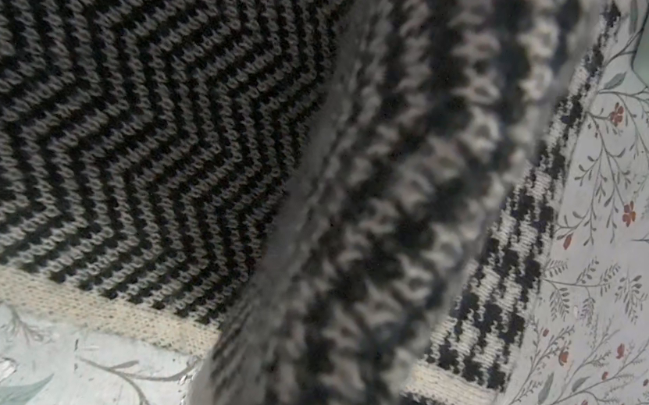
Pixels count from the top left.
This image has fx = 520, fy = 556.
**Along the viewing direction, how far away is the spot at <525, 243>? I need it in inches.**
12.8 inches.

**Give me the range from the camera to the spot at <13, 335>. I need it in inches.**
6.7 inches.

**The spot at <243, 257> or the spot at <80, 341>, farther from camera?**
The spot at <243, 257>.

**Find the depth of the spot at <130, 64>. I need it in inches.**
7.0 inches.

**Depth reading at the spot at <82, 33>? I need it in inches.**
6.6 inches.

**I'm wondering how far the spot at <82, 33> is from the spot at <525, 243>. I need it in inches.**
10.4 inches.

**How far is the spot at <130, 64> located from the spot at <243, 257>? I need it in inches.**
3.2 inches.

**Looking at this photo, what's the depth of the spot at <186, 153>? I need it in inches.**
7.7 inches.

